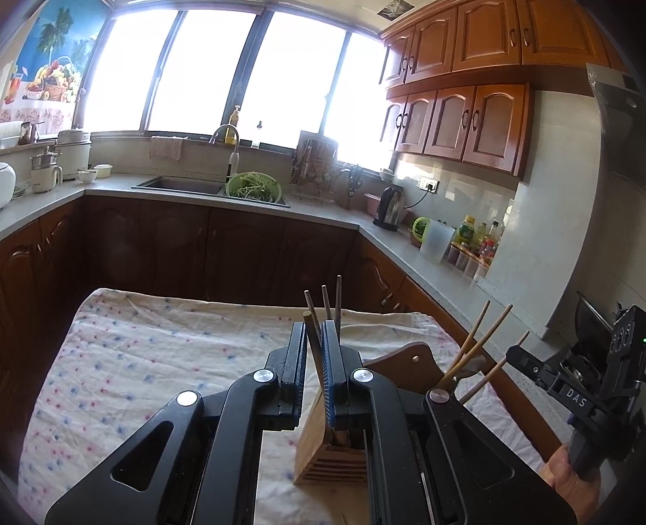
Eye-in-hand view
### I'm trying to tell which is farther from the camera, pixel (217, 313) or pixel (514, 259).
pixel (514, 259)

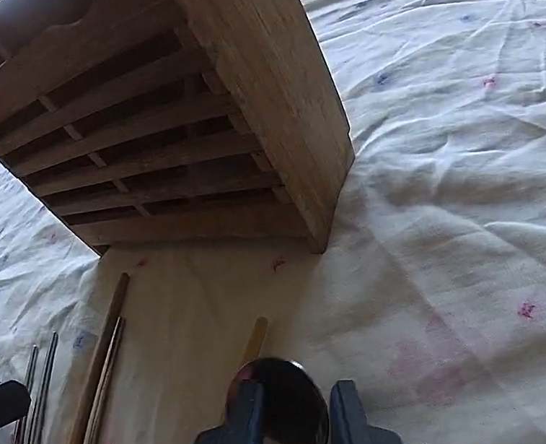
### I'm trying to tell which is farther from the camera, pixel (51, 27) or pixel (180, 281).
pixel (180, 281)

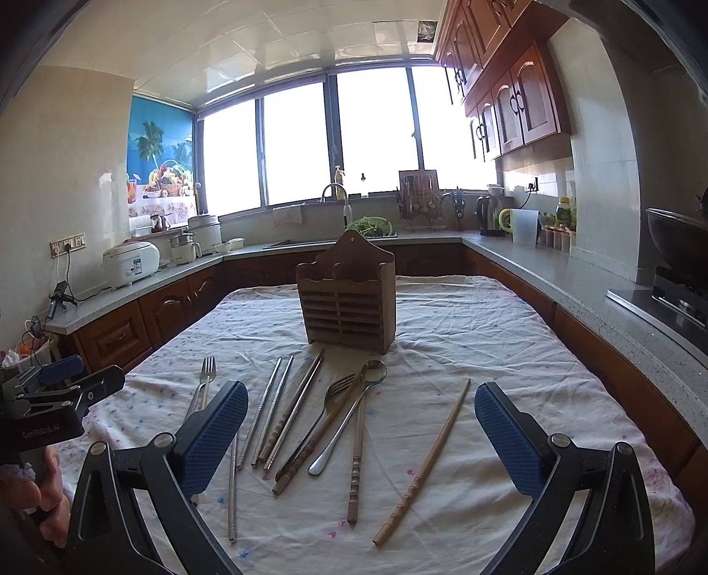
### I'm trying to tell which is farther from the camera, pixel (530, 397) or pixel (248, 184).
pixel (248, 184)

